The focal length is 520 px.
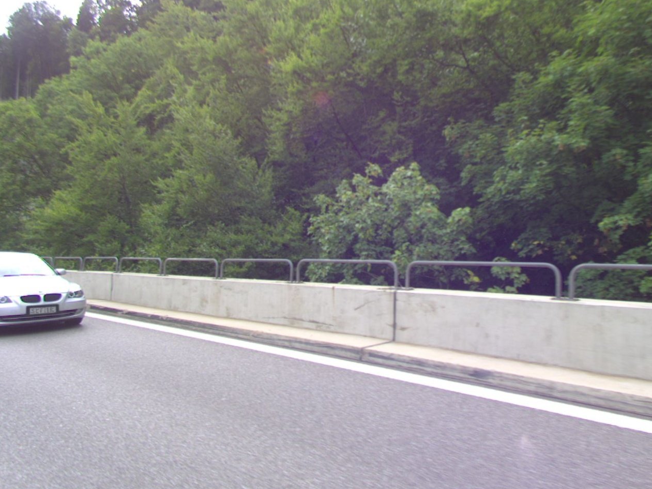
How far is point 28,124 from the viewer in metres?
37.2

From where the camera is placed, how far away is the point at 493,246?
34.6 feet

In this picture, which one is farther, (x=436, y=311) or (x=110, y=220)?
(x=110, y=220)

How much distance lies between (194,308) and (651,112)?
942 cm

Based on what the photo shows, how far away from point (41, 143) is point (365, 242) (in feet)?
111

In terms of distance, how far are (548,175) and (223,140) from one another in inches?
405

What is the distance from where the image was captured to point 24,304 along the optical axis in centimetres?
1126

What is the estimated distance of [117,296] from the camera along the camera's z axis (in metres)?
13.7

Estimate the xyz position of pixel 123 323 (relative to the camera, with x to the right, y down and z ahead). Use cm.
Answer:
(-404, 155, 1094)

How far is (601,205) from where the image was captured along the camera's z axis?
9.30 metres

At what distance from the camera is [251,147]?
1908cm

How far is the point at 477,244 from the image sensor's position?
11.4m

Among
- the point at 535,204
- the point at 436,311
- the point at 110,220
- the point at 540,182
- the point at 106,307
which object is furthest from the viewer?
the point at 110,220

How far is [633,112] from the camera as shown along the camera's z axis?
26.7ft

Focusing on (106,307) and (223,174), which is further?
(223,174)

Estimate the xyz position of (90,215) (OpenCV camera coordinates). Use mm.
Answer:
(-10700, -1286, 24987)

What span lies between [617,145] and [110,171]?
2150 cm

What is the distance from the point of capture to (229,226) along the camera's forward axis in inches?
619

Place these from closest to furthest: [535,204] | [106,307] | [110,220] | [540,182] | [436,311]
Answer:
[436,311] → [540,182] → [535,204] → [106,307] → [110,220]

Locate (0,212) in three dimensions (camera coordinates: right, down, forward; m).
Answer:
(-25.53, -2.52, 43.89)

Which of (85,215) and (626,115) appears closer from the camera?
(626,115)

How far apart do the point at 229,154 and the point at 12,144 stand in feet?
101

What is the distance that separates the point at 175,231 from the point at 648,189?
13.8 meters
